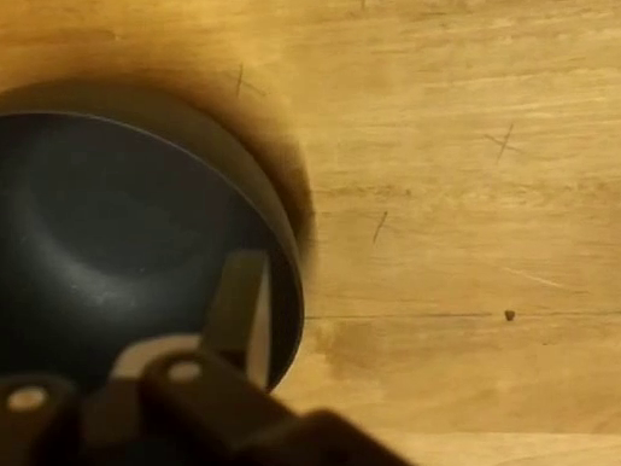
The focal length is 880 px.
Input: How far does the camera sit from the spot at pixel column 17, row 1? Don't use digits.
Output: Thirty-four centimetres.
Input: Which one is more distant from the lens: the spot at pixel column 556, row 365 or the spot at pixel column 51, row 76?
Output: The spot at pixel column 556, row 365.
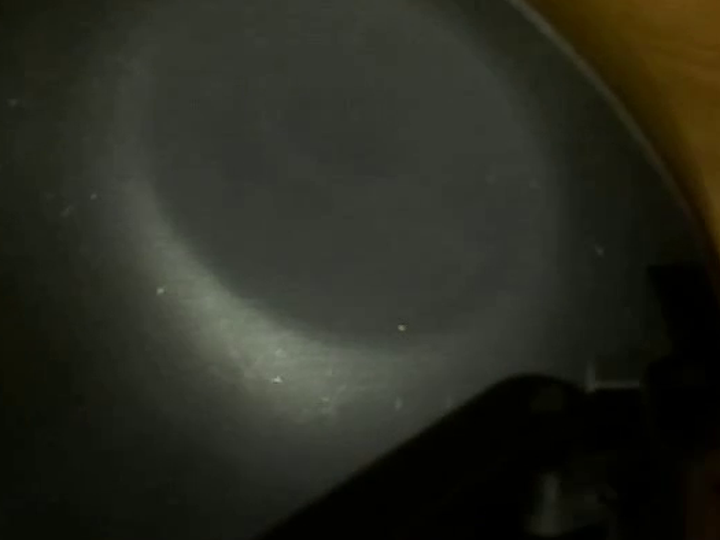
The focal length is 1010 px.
Input: How far does the camera sit from the spot at pixel column 465, row 351? Don't use digits.
Output: Twenty-one centimetres.
Input: Which one is more distant from the lens: the spot at pixel column 152, row 313 or the spot at pixel column 453, row 41?
Output: The spot at pixel column 152, row 313.
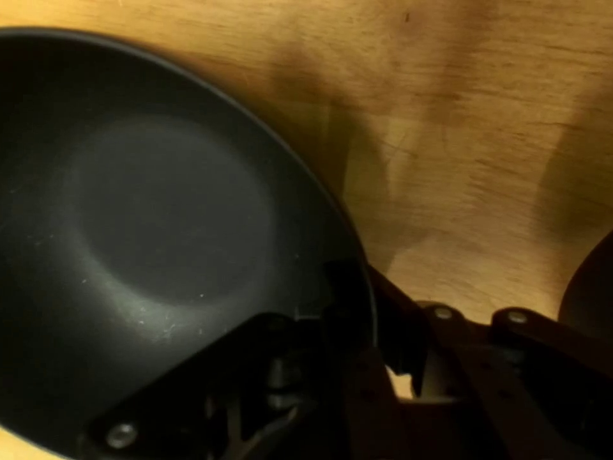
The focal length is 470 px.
Input: How far does the camera sit from the spot at pixel column 369, row 433? Don't use digits.
Output: Eight centimetres.
